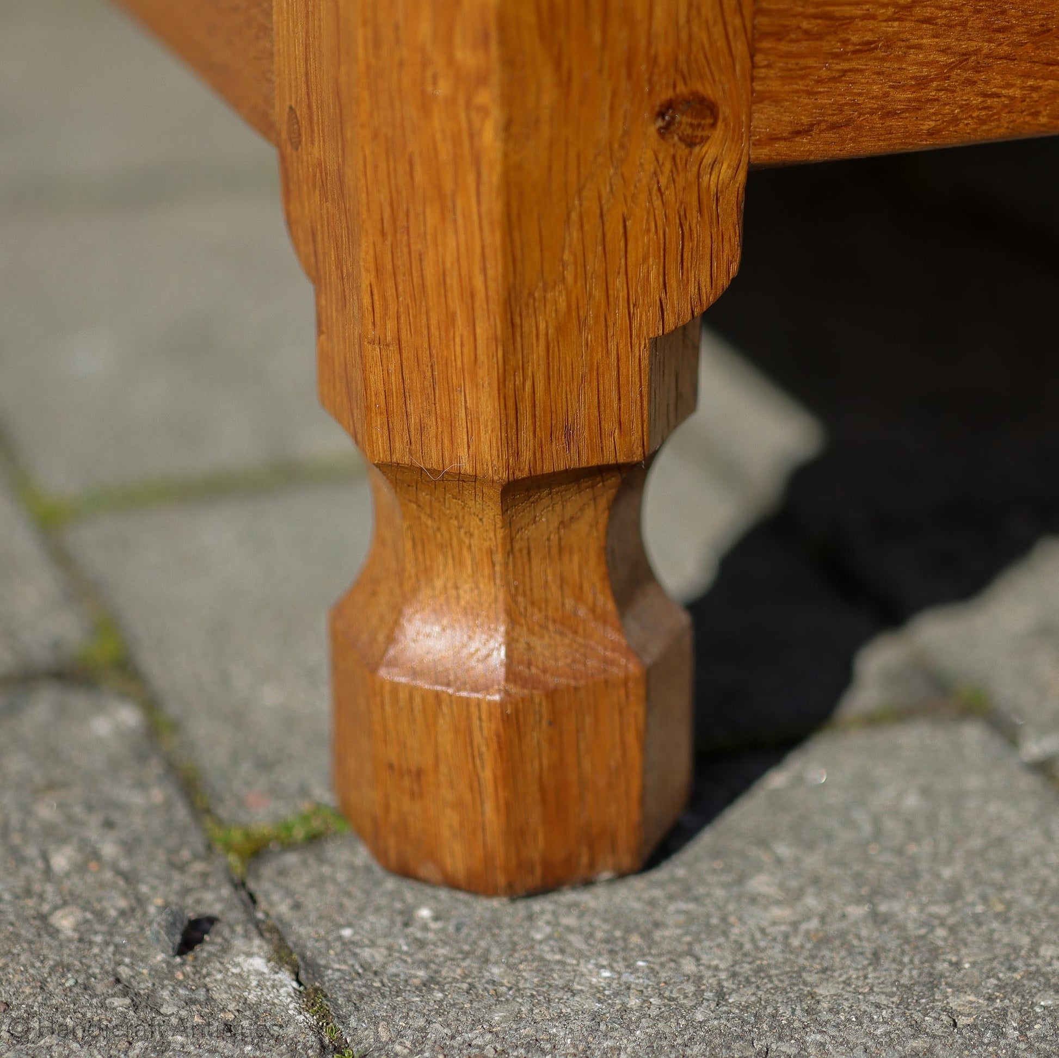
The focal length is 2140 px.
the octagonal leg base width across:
70mm
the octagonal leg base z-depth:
357mm
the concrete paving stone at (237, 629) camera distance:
464mm
